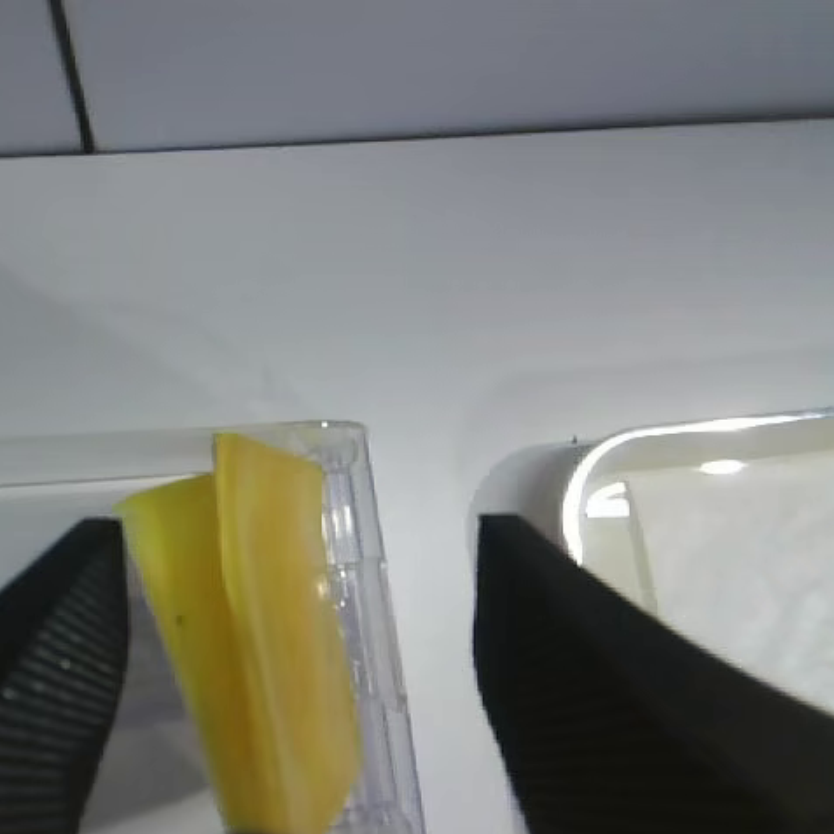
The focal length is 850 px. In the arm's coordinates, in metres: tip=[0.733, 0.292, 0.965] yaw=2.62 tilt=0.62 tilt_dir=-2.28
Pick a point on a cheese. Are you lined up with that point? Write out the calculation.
Cheese: at (268, 647)
Where the gripper would land, going straight down: (259, 580)
Gap right in the picture ≈ 0.003 m
Gap up in the picture ≈ -0.013 m
Picture right, in the arm's axes = (cos(yaw), sin(yaw)) = (cos(2.62), sin(2.62)) = (-0.867, 0.498)
Picture up, in the arm's axes = (-sin(yaw), cos(yaw)) = (-0.498, -0.867)
Move = gap right × picture right + gap up × picture up = 0.003 × (-0.867, 0.498) + (-0.013) × (-0.498, -0.867) = (0.004, 0.013) m
New position = tip + move = (0.733, 0.292) + (0.004, 0.013) = (0.737, 0.305) m
Distance to move = √(0.004² + 0.013²) = 0.014 m
Lined up (within 0.02 m)? 0.014 < 0.02, so yes
